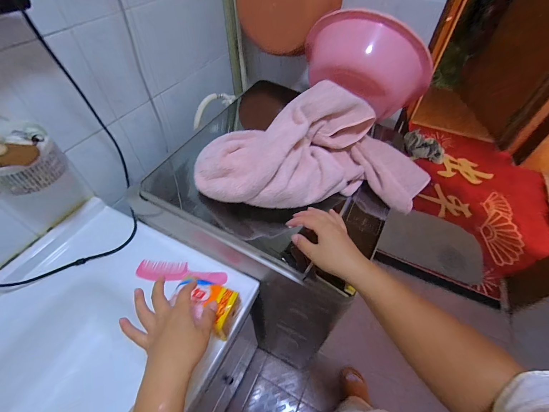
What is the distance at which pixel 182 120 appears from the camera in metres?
0.850

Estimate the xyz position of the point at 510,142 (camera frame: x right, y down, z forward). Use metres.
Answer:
(1.616, -0.432, 1.772)

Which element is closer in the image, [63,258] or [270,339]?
[63,258]

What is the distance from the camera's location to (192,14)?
2.405 ft

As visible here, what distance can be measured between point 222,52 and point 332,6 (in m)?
0.382

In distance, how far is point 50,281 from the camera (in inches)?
22.43

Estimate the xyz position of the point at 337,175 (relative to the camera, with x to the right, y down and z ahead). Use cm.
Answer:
(12.7, -6.2, 52.3)

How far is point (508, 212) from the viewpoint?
63.17 inches

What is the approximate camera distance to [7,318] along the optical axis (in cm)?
53.0

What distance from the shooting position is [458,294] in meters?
1.317

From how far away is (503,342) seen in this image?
1.198 m

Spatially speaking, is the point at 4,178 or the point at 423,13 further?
the point at 423,13

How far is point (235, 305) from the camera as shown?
1.586ft

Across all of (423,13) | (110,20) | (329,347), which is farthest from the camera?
(329,347)

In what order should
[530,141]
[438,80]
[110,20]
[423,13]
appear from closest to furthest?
[110,20] < [423,13] < [530,141] < [438,80]

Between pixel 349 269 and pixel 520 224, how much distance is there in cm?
184.8

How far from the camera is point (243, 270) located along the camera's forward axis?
57.0 centimetres

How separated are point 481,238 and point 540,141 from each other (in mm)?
790

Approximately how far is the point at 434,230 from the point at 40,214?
1.796 meters

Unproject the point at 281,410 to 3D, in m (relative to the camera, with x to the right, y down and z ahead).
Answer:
(0.028, 0.829, 1.052)

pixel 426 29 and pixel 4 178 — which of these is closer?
pixel 4 178

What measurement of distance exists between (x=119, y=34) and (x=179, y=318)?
632 mm

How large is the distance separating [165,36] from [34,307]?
71.9cm
